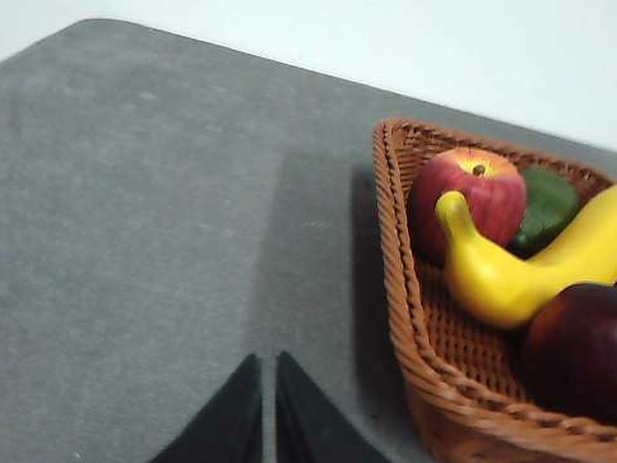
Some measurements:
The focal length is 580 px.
With sorted(objs, key=lambda o: -o.x), would the plum at column 594, row 350 appear before or after a detection at the image's centre column? Format: JSON
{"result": "before"}
If the gripper moved a little to the right in this view, would it get closer to the red apple at column 473, row 193? Format: JSON
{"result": "yes"}
Turn the picture a quarter turn clockwise: would the red apple at column 473, row 193 be above or below the plum at column 594, row 350? Format: JSON
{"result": "above"}
